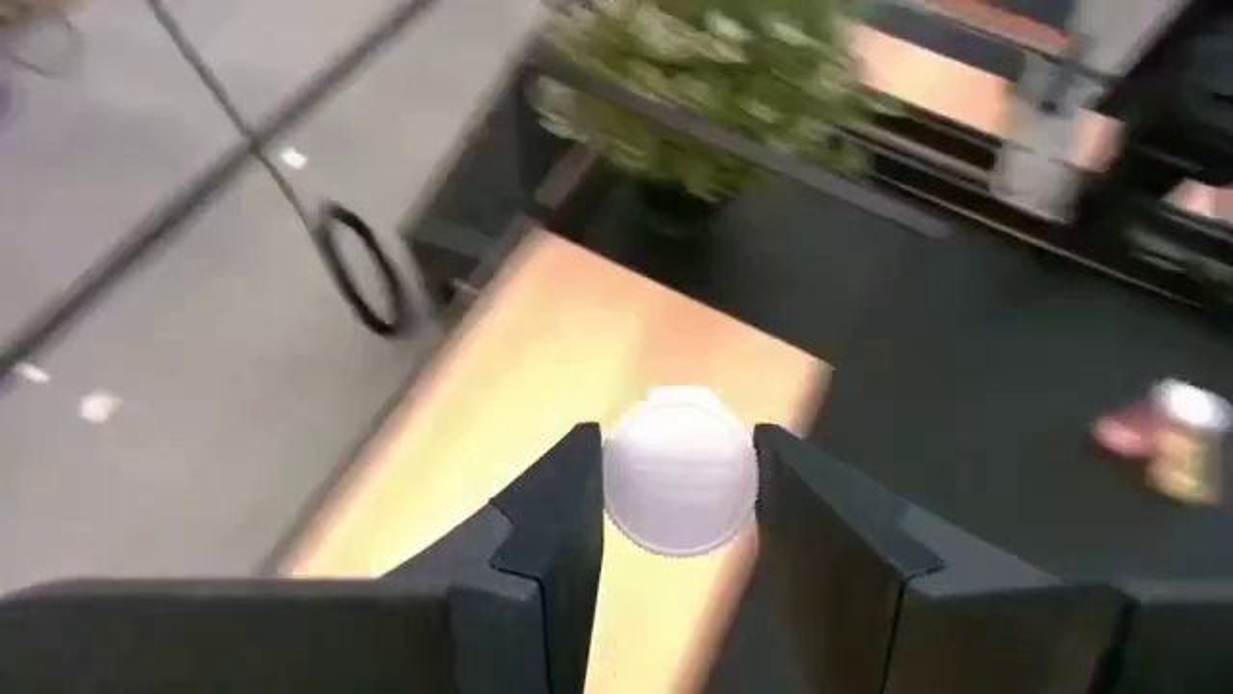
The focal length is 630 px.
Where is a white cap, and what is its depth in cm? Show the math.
Pixel: (679, 446)
Edge pixels: (680, 388), (680, 554)
Apparent size = 554 - 388 = 166 px
Actual size ≈ 2.7 cm
Depth = focal length × actual size / apparent size = 630 × 2.7 / 166 = 10.2 cm
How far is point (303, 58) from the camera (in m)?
1.691
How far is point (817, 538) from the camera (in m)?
0.079
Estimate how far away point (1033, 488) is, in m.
0.396
